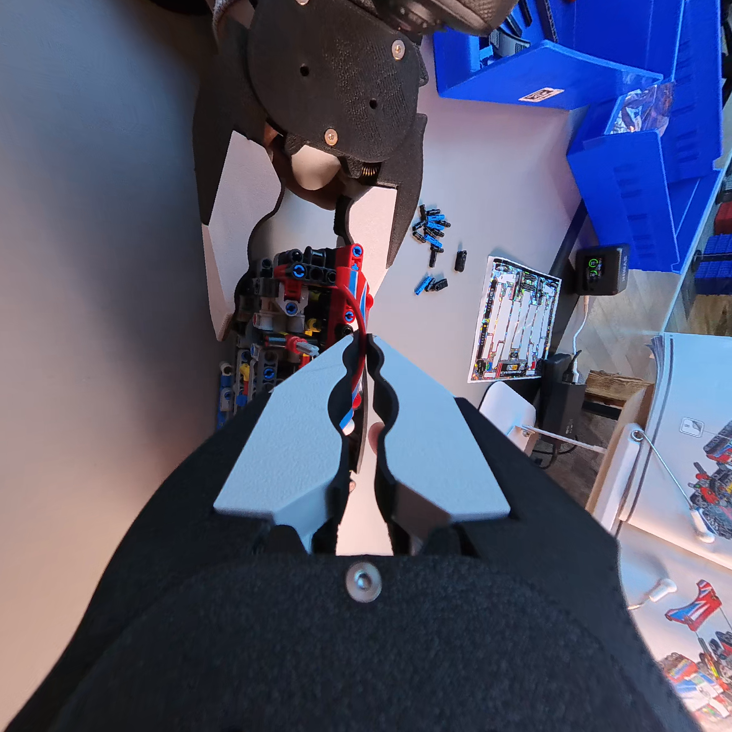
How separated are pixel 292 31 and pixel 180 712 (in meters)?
0.183

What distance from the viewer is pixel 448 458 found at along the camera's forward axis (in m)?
0.075

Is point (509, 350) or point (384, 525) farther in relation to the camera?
point (509, 350)

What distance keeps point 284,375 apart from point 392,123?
0.129 metres

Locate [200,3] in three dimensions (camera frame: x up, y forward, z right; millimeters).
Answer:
(213, 181, -97)

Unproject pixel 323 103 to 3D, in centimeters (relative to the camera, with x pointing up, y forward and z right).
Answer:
(10.9, 12.8, -1.8)

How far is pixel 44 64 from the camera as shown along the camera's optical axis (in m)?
0.157

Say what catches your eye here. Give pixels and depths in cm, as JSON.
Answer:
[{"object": "sticker sheet", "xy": [515, 320], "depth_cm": 43.6}, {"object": "open instruction booklet", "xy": [694, 455], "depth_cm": 29.1}]

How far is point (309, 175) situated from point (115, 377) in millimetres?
173

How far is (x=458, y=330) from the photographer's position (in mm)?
377

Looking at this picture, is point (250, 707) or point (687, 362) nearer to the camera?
point (250, 707)

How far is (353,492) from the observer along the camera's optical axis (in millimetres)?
329

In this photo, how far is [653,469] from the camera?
0.299 meters

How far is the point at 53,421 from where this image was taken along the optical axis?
0.184m

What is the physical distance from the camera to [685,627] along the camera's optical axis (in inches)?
10.64

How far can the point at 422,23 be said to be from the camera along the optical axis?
80 millimetres

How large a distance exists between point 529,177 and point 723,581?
0.462 meters

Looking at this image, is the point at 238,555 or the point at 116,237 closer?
the point at 238,555
